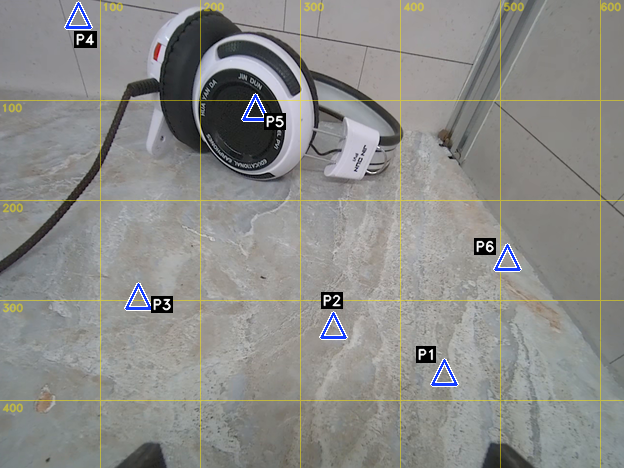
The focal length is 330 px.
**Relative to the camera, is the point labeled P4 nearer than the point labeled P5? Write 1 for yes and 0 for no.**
0

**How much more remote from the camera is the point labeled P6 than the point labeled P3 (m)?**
0.086

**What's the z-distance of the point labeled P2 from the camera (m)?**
0.207

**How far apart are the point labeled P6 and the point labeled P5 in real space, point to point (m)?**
0.241

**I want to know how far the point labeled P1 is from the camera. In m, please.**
0.194

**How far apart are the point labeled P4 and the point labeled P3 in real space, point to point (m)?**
0.307

